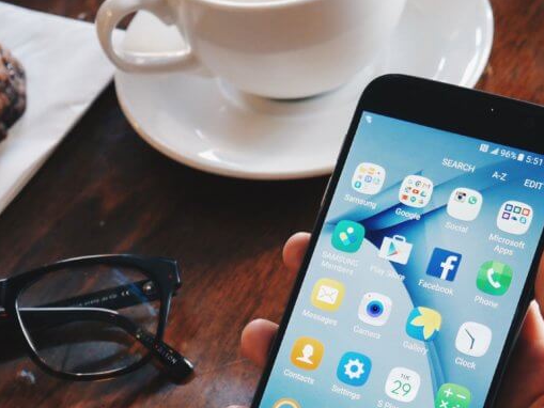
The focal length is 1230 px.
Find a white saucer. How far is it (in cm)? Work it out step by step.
Position in the image: (317, 120)
Opposite edges: (143, 139), (492, 17)
Span in pixels = √((492 − 143)² + (139 − 17)²) = 370 px
True span ≈ 14.2 cm
Distance = focal length × true span / span in pixels = 1230 × 14.2 / 370 = 47.2 cm
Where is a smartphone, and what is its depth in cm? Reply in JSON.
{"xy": [404, 315], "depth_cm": 38.8}
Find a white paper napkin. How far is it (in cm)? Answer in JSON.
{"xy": [0, 172], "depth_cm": 47.9}
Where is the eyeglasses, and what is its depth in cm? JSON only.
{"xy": [3, 327], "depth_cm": 44.3}
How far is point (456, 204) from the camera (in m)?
0.389
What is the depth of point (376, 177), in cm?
39.9
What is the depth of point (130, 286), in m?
0.443
